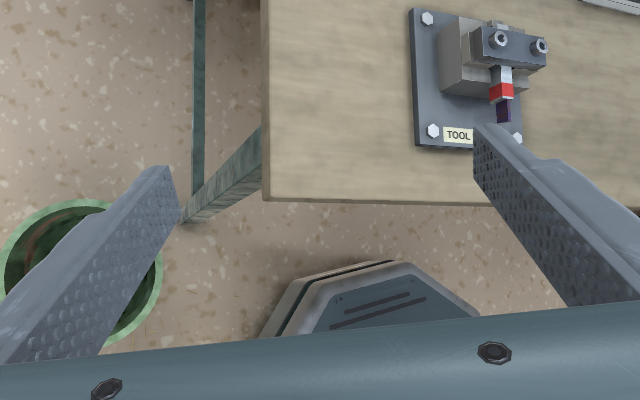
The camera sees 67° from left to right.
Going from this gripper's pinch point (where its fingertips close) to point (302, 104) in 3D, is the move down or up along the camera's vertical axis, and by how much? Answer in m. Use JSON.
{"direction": "up", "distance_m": 0.067}

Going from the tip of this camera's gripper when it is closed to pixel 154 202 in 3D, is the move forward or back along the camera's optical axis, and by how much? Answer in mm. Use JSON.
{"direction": "back", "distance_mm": 22}

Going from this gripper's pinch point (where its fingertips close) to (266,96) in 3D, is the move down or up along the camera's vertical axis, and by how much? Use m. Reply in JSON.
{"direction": "up", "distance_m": 0.074}

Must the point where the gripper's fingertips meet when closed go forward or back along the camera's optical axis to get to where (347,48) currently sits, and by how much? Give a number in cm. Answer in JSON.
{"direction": "forward", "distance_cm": 21.6}

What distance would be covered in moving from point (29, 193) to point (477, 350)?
1.21m

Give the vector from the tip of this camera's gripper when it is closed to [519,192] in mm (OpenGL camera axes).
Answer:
(62, -10, 56)

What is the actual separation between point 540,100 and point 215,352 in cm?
50.6

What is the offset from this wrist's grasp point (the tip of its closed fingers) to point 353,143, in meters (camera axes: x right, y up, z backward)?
(0.028, 0.036, -0.206)

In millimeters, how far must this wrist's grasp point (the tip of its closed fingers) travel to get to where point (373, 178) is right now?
214

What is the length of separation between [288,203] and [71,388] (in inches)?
48.01

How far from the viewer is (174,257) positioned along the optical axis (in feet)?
3.84

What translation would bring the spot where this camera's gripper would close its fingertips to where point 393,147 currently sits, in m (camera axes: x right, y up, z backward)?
(0.065, 0.034, -0.221)

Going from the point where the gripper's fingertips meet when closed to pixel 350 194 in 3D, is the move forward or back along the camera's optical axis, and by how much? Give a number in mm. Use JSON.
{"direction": "forward", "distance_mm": 199}

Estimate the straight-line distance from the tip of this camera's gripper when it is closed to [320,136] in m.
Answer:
0.20

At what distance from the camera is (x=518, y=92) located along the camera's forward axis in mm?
447

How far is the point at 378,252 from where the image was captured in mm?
1375

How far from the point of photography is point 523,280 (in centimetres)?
155.5

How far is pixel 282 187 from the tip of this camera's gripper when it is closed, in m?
0.18

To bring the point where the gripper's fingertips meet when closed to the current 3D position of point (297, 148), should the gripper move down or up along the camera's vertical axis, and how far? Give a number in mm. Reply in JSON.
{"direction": "up", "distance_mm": 30}

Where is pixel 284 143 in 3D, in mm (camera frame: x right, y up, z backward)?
(-29, 46, -391)
